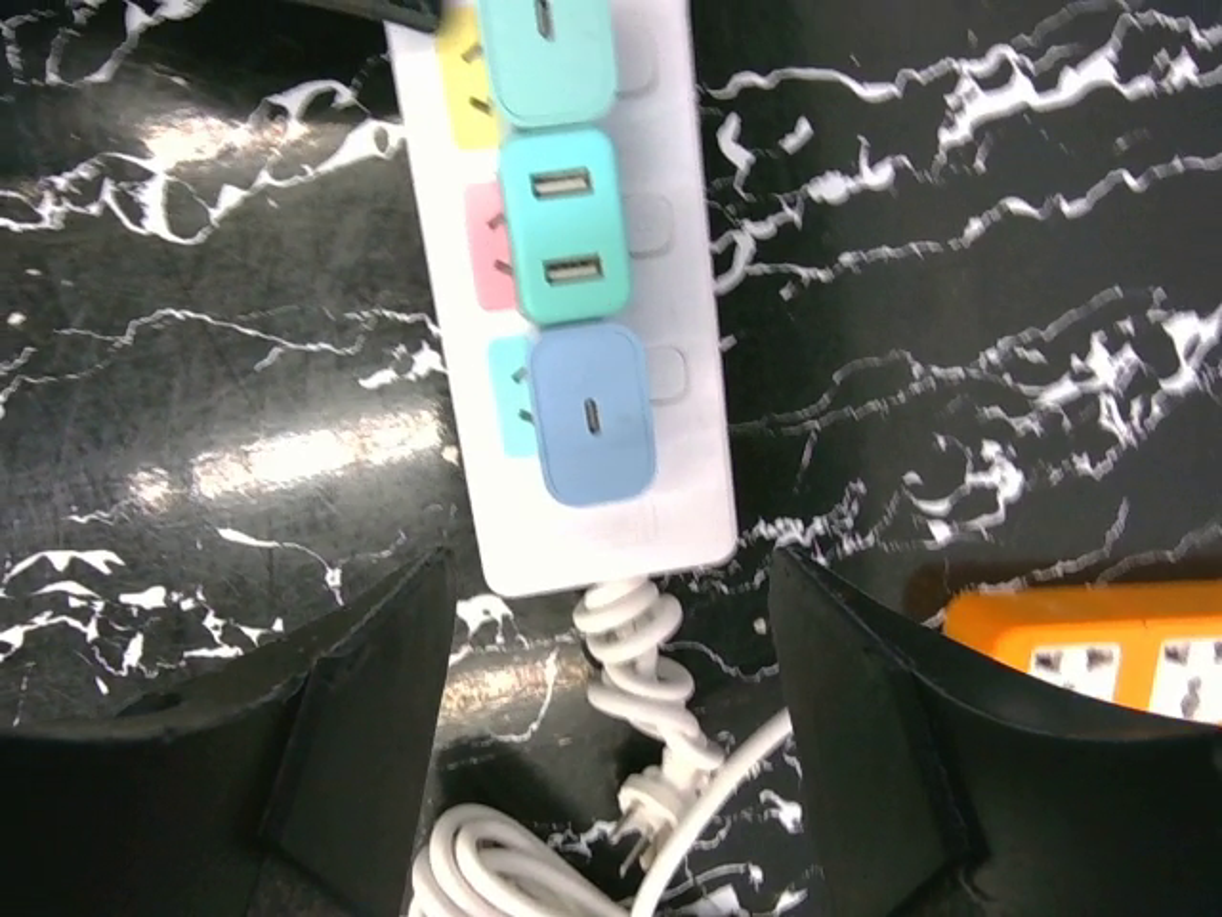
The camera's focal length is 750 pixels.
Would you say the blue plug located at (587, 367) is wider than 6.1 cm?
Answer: No.
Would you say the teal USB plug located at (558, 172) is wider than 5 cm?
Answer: No.
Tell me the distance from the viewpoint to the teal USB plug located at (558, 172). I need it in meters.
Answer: 0.159 m from the camera.
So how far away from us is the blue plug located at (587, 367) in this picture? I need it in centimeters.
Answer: Its depth is about 17.0 cm.
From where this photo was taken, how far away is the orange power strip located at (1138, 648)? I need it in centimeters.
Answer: Looks like 25.6 cm.
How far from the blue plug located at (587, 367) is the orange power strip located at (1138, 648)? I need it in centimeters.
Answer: My estimate is 22.3 cm.
